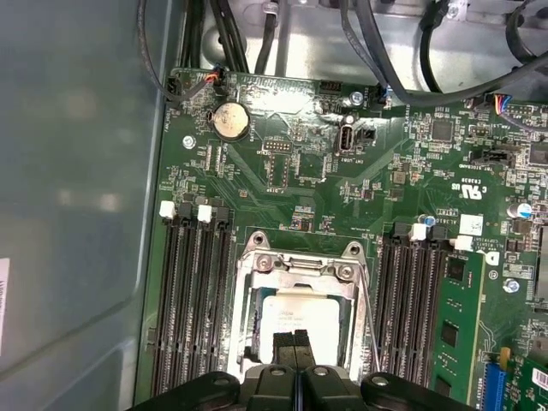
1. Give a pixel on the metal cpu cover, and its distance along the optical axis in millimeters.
<300, 259>, 191 mm
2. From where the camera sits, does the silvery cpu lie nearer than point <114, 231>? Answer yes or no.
No.
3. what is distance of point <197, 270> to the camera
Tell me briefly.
Seen from the camera, point <197, 270> lies at a depth of 195 mm.
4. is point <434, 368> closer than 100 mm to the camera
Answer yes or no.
No.
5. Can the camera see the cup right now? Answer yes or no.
No.
